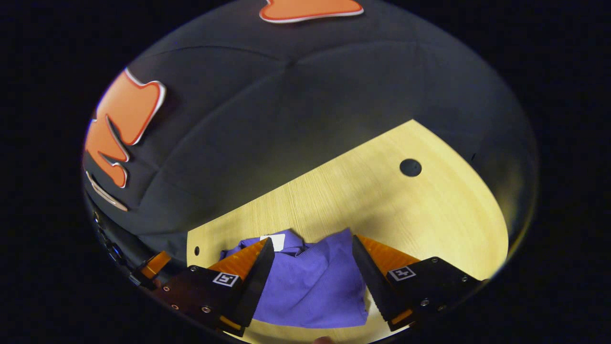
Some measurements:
Operator: How far away from the viewer does point (x=224, y=168) sit?
A) 9.1 centimetres B) 16.5 centimetres C) 30.0 centimetres
Robot: C
Operator: Tell me the distance from the viewpoint to point (x=255, y=77).
A) 16.0 centimetres B) 27.8 centimetres
Robot: A
Operator: Now find how far point (x=358, y=94) is from point (x=408, y=144).
A) 21.4 centimetres B) 10.1 centimetres C) 4.7 centimetres D) 2.2 centimetres
Robot: A
Operator: Quick one: depth of point (x=234, y=206)?
A) 26.6 centimetres B) 46.4 centimetres
Robot: B
Operator: Looking at this photo, what's the depth of point (x=300, y=212)?
A) 20.7 centimetres B) 114.9 centimetres C) 36.6 centimetres D) 64.8 centimetres
Robot: C
